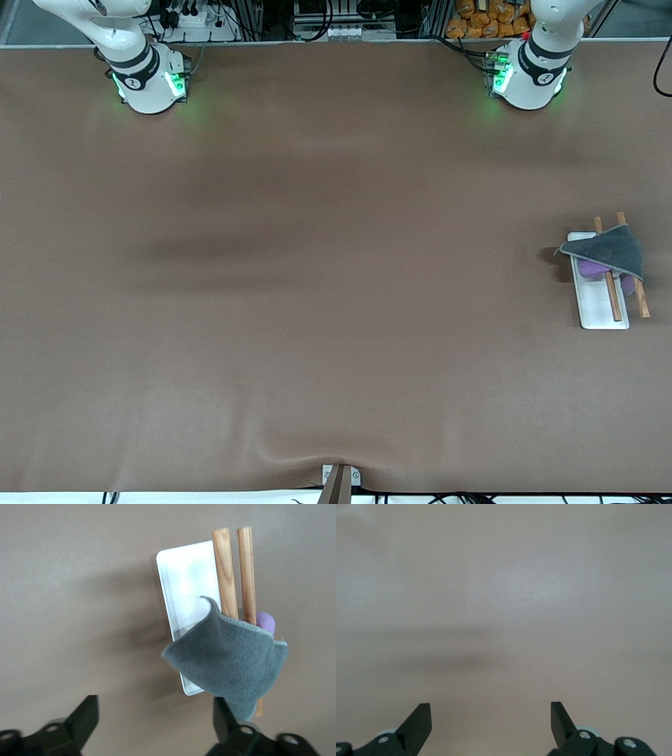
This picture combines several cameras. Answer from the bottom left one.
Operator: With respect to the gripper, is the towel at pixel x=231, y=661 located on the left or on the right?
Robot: right
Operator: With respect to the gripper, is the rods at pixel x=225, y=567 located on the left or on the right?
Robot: right
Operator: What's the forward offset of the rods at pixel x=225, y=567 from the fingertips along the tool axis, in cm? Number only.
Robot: 3.3
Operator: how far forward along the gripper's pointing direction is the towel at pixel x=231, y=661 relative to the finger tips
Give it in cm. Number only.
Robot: 4.8
